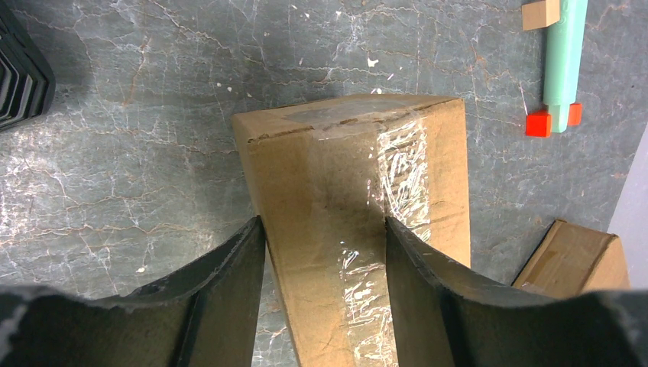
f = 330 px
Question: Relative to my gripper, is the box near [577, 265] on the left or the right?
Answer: Right.

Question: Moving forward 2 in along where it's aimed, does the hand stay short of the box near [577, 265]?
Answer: Yes.

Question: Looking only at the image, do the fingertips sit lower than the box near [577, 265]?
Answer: No.

